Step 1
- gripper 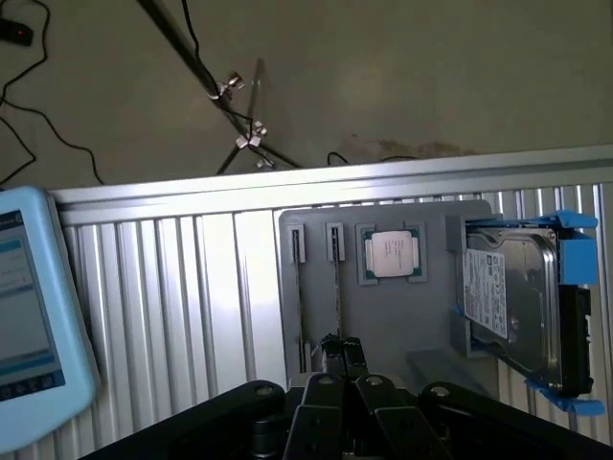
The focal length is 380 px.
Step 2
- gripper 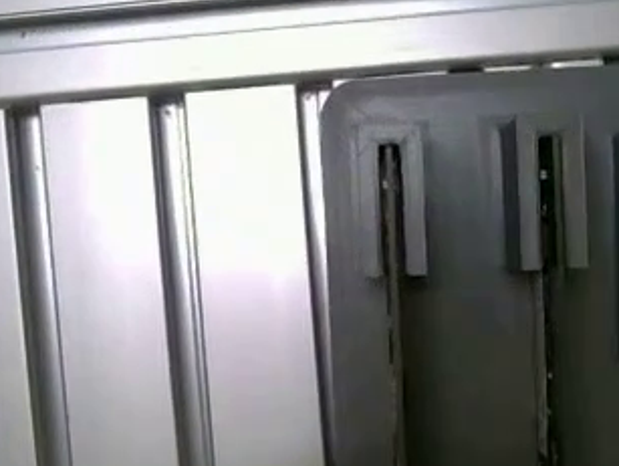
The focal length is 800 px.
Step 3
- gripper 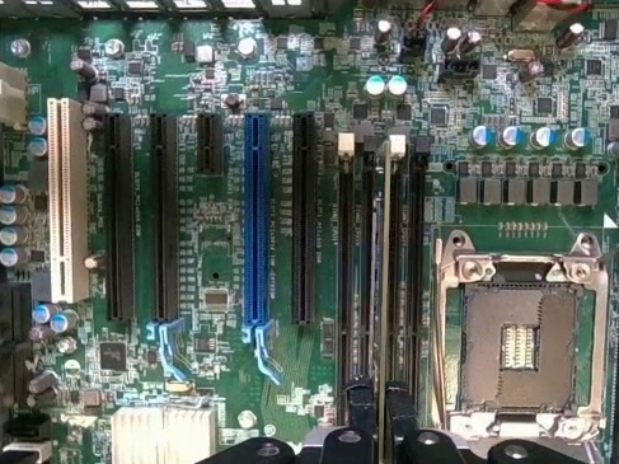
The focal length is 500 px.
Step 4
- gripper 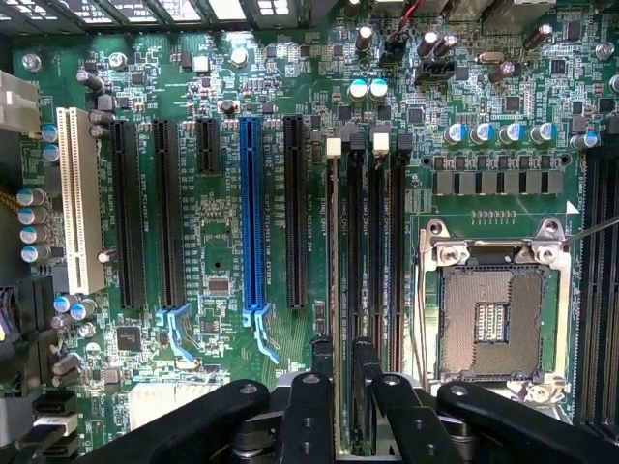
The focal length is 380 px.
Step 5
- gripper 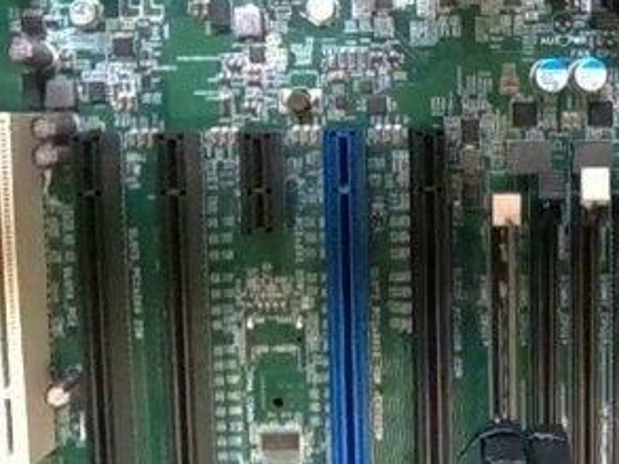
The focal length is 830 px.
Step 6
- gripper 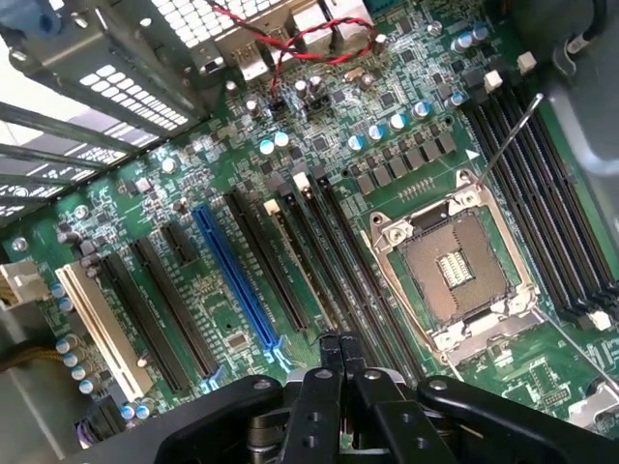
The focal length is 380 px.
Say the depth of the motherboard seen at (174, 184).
21.9 cm

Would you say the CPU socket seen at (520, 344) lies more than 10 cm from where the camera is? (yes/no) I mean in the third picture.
Yes

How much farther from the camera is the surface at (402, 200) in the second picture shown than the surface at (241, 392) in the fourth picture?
8.3 cm

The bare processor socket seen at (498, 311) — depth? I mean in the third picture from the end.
18.5 cm

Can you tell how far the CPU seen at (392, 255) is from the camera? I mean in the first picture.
35.1 cm

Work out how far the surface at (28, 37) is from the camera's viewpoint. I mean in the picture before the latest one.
21.7 cm

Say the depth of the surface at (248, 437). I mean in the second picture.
21.0 cm

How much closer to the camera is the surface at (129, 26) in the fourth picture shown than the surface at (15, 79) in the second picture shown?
4.1 cm

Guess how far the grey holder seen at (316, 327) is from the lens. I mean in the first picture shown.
36.2 cm

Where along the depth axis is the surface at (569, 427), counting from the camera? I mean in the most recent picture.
8.3 cm

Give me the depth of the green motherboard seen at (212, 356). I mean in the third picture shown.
22.5 cm

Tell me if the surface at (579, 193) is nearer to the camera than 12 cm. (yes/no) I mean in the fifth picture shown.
No

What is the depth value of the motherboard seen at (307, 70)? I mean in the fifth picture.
20.7 cm

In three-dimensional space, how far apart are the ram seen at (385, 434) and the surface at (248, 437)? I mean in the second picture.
3.7 cm

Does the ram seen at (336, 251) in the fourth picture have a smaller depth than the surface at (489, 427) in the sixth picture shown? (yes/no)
No

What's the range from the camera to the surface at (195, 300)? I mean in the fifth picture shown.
21.5 cm

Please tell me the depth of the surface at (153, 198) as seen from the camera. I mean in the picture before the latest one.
21.6 cm

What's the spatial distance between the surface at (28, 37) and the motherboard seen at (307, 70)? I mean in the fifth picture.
6.9 cm

